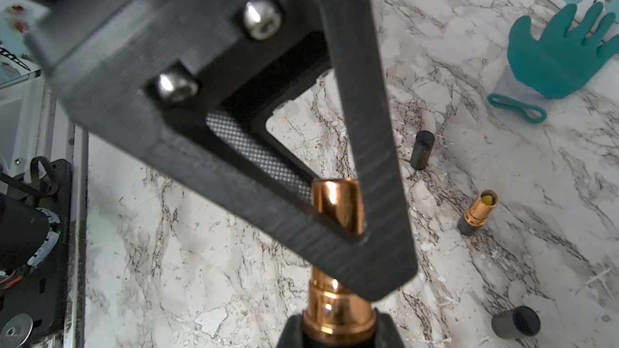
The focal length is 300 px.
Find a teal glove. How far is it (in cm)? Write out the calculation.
Location: (555, 63)
Endpoints: (515, 21), (581, 87)
Apparent size = sqrt((581 - 515)^2 + (87 - 21)^2) = 93 px
Actual size: about 12.3 cm
Distance = focal length * actual size / apparent size = 300 * 12.3 / 93 = 39.7 cm
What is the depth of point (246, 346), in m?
0.274
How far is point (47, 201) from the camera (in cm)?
34.9
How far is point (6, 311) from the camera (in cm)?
29.2
